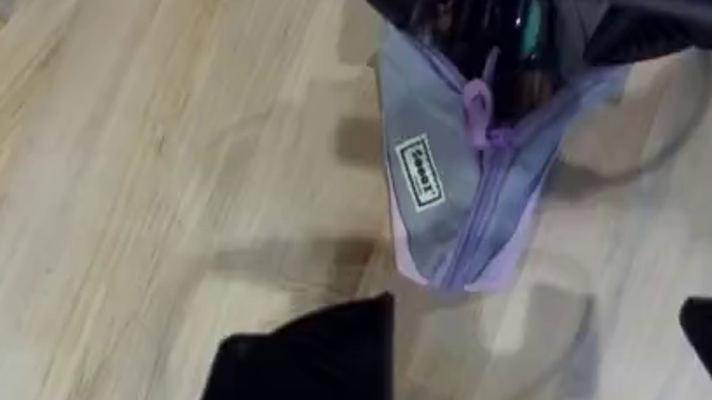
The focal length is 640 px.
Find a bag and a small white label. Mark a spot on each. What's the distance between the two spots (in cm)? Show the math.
Bag: at (468, 166), depth ~ 33.0 cm
Small white label: at (423, 177), depth ~ 34.4 cm
Gap in the image plane ~ 2.3 cm
Depth gap = 34.4 - 33.0 = 1.4 cm
Straight-line distance = sqrt(gap in the image plane**2 + depth gap**2) = sqrt(2.3**2 + 1.4**2) = 2.7 cm
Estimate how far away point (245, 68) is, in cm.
39.9
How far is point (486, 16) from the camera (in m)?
0.356
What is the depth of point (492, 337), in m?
0.395
